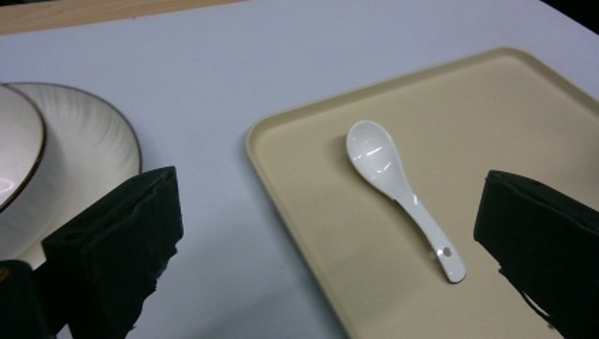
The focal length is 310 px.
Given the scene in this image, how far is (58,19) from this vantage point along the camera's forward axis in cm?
34.8

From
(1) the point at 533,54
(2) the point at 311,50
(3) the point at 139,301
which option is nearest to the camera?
(3) the point at 139,301

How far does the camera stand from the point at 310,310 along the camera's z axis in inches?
7.46

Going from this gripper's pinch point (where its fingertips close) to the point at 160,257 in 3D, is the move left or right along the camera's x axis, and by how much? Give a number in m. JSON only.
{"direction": "left", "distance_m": 0.044}

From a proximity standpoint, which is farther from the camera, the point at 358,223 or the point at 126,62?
the point at 126,62

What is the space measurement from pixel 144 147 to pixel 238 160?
0.242 ft

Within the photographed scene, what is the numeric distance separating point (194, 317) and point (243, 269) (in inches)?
1.54

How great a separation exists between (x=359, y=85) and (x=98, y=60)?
0.257 meters

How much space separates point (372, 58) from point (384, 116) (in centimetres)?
9.4

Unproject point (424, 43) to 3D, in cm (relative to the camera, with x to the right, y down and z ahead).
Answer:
(15.6, -15.8, 38.1)

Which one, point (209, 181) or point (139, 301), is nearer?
point (139, 301)

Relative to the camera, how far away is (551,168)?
28.3cm

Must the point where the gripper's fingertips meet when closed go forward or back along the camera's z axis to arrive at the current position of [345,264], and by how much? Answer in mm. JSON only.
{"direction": "forward", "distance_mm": 92}

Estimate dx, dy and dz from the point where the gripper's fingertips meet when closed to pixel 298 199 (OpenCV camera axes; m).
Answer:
(-0.010, 0.015, 0.117)

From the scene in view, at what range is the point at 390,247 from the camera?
0.713 feet

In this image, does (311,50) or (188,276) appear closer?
(188,276)

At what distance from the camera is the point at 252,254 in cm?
20.4

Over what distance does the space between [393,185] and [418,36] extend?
0.250 metres

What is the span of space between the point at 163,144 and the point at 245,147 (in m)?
0.065

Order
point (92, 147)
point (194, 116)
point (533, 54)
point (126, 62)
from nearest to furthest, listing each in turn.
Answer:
point (92, 147) → point (194, 116) → point (126, 62) → point (533, 54)

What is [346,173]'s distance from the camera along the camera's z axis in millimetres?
250

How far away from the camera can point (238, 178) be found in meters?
0.236

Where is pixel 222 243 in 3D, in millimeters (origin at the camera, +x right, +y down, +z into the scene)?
(-52, 50, 206)

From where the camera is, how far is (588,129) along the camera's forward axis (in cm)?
32.3

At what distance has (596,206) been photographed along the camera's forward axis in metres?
0.264

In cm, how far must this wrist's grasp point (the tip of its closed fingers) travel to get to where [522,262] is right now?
6.1

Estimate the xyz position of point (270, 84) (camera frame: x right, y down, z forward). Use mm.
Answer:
(-29, -84, 302)
